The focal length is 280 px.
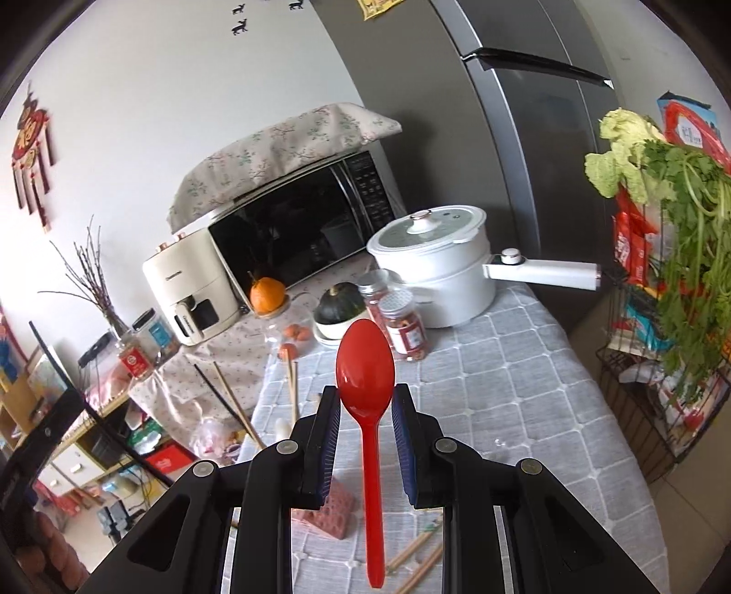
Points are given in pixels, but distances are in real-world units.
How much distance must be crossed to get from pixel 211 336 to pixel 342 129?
0.63m

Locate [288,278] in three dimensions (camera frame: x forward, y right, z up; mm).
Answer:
(677, -198, 107)

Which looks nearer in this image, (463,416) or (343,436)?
(463,416)

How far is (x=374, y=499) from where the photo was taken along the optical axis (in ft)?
0.35

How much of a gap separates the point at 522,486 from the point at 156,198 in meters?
1.09

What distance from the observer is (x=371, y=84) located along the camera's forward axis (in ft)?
2.20

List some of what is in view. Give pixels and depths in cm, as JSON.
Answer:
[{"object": "pink holder", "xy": [336, 507], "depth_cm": 27.1}, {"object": "white electric pot", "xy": [438, 270], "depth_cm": 43.6}, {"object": "red plastic spoon", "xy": [365, 366], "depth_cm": 12.1}, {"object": "grey checked tablecloth", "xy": [511, 389], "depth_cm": 35.4}]

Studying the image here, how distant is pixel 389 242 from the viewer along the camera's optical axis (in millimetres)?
493

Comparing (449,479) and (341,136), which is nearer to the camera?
(449,479)

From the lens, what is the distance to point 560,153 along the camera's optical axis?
0.45m

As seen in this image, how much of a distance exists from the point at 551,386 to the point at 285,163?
0.67 m

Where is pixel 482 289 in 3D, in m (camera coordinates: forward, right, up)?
(0.473, 0.205, 0.058)

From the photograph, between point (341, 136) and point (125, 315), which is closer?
point (341, 136)

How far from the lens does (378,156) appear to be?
911 mm

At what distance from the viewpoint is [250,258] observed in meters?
0.62

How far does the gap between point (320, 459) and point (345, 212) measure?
65.9 centimetres

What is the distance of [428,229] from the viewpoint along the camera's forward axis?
1.555 feet

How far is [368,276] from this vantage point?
48.4cm
